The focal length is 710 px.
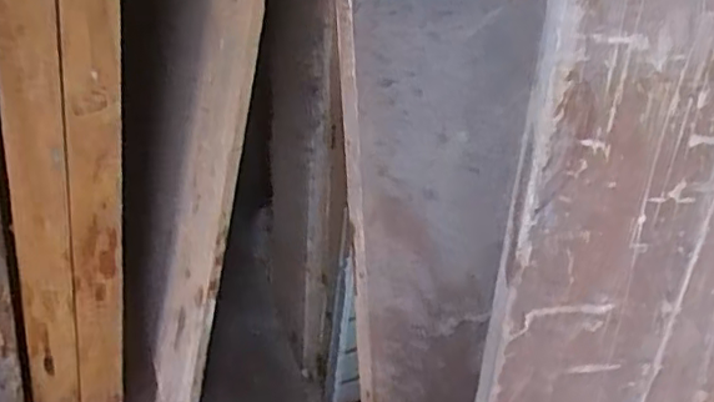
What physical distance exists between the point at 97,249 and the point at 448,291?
0.27 meters

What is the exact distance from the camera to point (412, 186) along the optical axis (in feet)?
1.70

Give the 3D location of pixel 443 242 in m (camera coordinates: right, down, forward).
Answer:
(0.068, 0.032, 0.542)

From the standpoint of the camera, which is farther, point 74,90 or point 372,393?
point 372,393

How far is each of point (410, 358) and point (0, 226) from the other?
308 millimetres

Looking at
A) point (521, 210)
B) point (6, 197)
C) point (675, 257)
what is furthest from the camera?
point (6, 197)

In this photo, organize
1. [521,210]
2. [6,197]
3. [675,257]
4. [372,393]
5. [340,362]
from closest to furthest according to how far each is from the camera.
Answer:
1. [521,210]
2. [675,257]
3. [6,197]
4. [372,393]
5. [340,362]

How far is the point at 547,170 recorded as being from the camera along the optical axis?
0.40 meters

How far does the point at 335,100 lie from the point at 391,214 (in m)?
0.15

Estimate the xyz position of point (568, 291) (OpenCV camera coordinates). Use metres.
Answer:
(0.132, 0.056, 0.431)

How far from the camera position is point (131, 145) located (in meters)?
0.59

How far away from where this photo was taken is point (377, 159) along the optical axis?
510 millimetres

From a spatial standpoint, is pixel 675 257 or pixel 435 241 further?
pixel 435 241

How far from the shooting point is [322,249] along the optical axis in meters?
0.72

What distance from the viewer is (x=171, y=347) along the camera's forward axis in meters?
0.63

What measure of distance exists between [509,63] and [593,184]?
6.13 inches

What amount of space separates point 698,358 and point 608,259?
0.396 feet

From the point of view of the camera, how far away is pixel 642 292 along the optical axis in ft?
1.47

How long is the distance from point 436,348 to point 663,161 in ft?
0.81

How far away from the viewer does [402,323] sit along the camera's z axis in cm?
55.1

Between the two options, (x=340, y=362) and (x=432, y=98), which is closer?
(x=432, y=98)

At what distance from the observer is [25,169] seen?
49.3 cm

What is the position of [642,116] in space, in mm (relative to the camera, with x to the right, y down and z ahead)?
(167, -49, 402)
